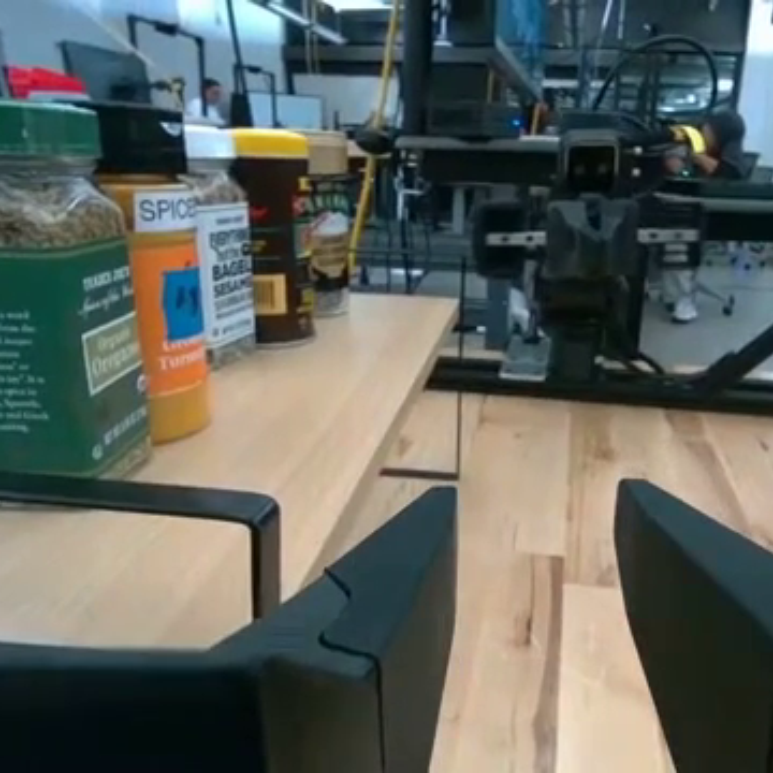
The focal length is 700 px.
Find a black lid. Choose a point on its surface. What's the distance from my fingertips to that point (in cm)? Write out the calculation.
Where the fingertips would meet: pixel (546, 515), depth ≈ 11.0 cm
Black lid: pixel (140, 127), depth ≈ 21.2 cm
Forward = object depth - fingertip depth = 21.2 - 11.0 = 10.2 cm
Right of the fingertips ≈ -11.5 cm
Down from the fingertips ≈ -10.1 cm
Total distance = √(forward² + right² + down²) = √(10.2² + (-11.5)² + (-10.1)²) = 18.4 cm
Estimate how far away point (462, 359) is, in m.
0.84
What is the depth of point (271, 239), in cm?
34.6
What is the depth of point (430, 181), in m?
1.16
